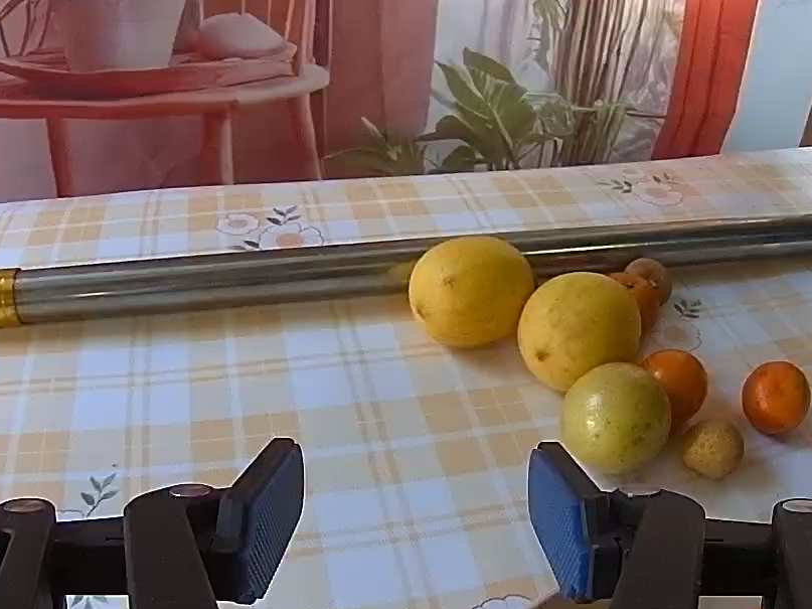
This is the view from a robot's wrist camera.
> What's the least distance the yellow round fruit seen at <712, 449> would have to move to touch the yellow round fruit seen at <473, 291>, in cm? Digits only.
9.6
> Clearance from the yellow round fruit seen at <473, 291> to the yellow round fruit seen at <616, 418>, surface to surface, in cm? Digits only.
5.4
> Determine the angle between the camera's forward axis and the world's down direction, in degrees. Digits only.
52
